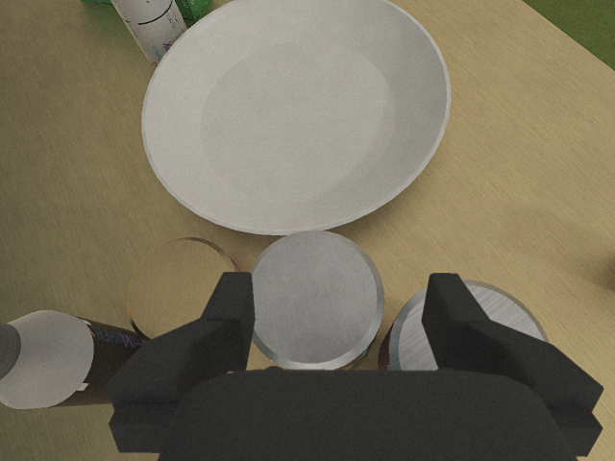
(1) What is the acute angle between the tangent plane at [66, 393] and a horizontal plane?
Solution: ~90°
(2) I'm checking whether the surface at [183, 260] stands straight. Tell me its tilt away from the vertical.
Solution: ~90°
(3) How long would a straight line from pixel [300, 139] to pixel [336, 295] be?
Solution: ~8.0 inches
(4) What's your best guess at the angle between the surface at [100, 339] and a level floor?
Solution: ~90°
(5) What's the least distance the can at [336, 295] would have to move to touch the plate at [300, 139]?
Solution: ~1.1 inches
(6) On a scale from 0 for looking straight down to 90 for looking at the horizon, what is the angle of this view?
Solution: ~23°
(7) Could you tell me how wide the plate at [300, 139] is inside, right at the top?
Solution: ~10.4 inches
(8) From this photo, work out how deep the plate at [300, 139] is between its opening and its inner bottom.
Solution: ~1.2 inches
